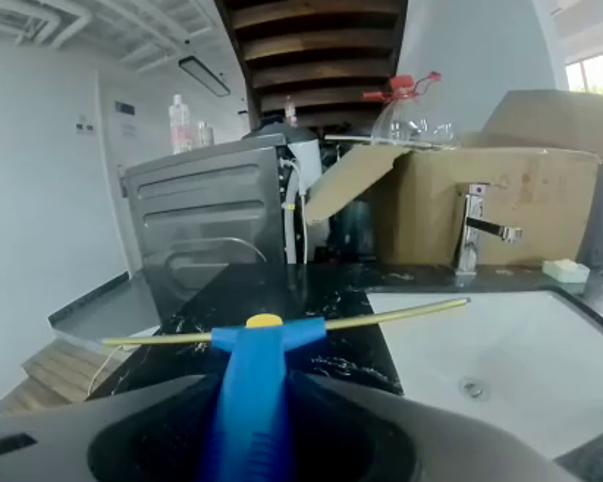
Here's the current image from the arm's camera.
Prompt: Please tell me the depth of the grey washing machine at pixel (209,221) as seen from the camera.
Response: Around 0.60 m.

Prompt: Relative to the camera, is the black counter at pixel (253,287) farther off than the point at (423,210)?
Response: No

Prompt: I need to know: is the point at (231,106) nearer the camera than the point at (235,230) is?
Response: No

